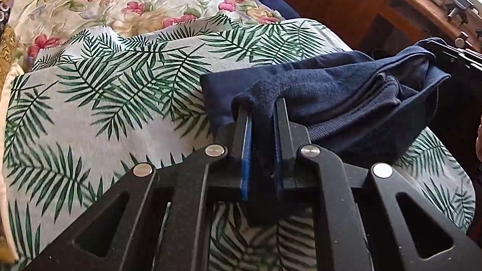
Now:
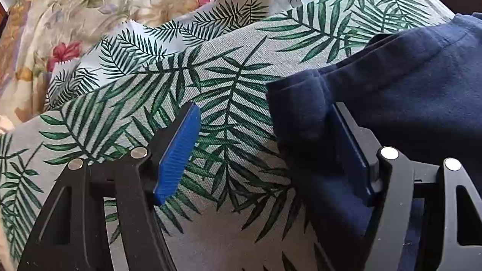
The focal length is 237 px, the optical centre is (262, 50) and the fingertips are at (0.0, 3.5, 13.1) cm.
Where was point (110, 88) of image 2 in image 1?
[111, 56]
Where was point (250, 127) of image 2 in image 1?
[187, 84]
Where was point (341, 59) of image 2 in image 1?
[245, 61]
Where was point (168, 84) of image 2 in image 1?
[146, 58]
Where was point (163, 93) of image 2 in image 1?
[143, 62]
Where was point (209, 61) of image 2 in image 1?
[170, 50]
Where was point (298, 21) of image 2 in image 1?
[225, 38]
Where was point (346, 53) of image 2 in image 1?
[249, 58]
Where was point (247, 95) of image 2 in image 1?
[188, 69]
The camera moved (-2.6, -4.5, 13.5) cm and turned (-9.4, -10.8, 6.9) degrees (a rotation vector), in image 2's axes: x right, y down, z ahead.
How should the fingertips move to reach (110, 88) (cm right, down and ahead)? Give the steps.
In image 1: (111, 56)
Lens distortion: too large to triangulate
Depth by eye ≈ 14.8 cm
Right of the camera ≈ -11.3 cm
Down from the camera ≈ 2.9 cm
From the fingertips = (right, down, depth) − fingertips = (-11.3, 2.9, 14.8) − (0.0, 3.5, 13.1) = (-11.3, -0.6, 1.7) cm
Between the fingers? no
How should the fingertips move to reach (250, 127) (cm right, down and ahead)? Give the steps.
In image 1: (187, 84)
Lens distortion: small
With the camera's turn undone = (187, 84) rotated by (9.4, 10.8, -6.9) degrees = (237, 50)
Shift in y = 50 − 127 = -77 px
Pixels from centre = 50 − 50 = 0 px
Depth = (focal length × move down − pixels from centre × move ahead) ÷ shift = (237 × (-4.5) − 0 × 13.5) ÷ (-77) = (-1066.5 − 0) ÷ (-77) = -1066.5 ÷ (-77) = 13.9 cm
Right of the camera ≈ -0.7 cm
Down from the camera ≈ 4.7 cm
From the fingertips = (right, down, depth) − fingertips = (-0.7, 4.7, 13.9) − (0.0, 3.5, 13.1) = (-0.7, 1.2, 0.8) cm
Between the fingers? maybe
